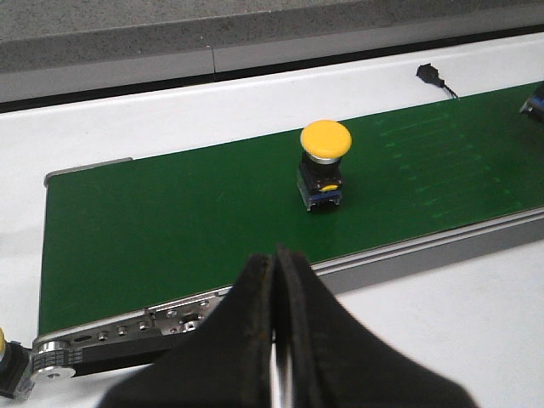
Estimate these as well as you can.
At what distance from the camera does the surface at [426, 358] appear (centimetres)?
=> 35.3
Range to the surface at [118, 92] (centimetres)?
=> 55.4
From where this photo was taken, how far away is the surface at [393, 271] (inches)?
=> 15.5
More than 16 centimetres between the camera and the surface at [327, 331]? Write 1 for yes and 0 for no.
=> 0
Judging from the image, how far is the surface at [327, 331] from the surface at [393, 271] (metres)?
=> 0.339
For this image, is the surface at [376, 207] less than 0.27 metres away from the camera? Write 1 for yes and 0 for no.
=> 0
